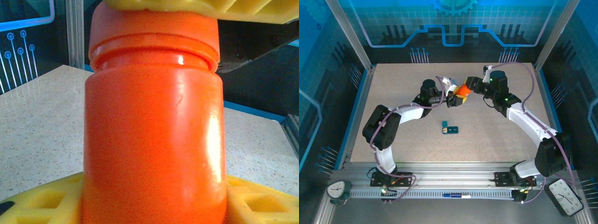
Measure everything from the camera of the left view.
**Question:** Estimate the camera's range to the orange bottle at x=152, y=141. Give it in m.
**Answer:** The orange bottle at x=152, y=141 sits about 0.053 metres away.

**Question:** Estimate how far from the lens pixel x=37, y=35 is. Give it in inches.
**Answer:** About 21.1 inches.

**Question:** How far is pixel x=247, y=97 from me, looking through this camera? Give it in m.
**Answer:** I'd say 0.621 metres.

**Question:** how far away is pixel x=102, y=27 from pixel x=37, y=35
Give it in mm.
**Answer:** Close to 584 millimetres.

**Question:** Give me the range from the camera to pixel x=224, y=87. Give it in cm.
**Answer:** Its depth is about 62.6 centimetres.

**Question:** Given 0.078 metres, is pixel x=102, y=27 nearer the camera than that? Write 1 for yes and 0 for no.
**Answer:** 1

